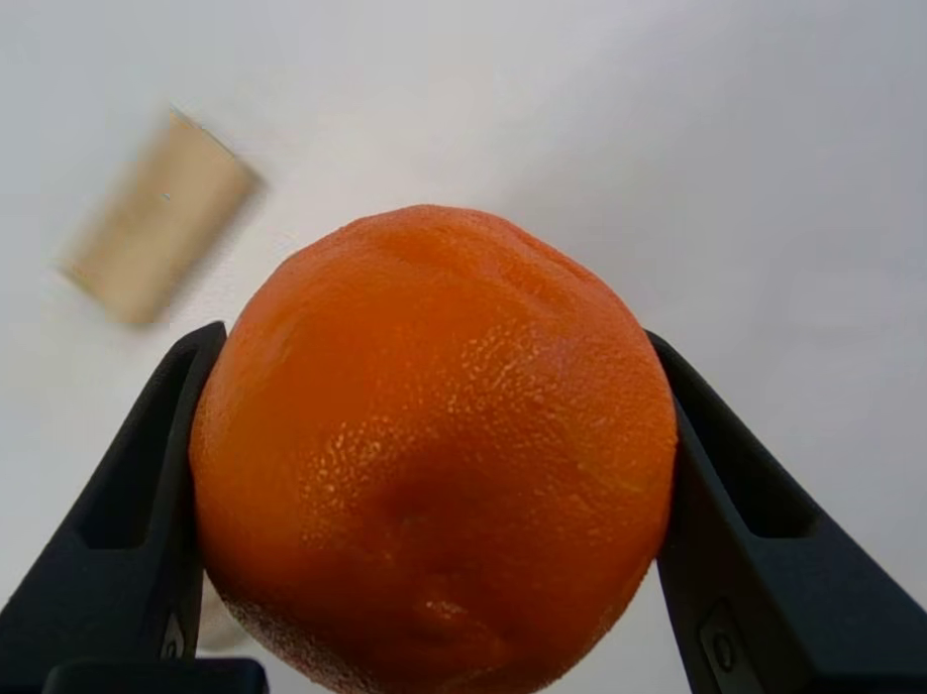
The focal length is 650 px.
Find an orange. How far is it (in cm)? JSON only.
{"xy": [437, 435], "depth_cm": 6.9}
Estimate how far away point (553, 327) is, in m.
0.074
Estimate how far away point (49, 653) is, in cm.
6.3
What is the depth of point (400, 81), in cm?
19.8
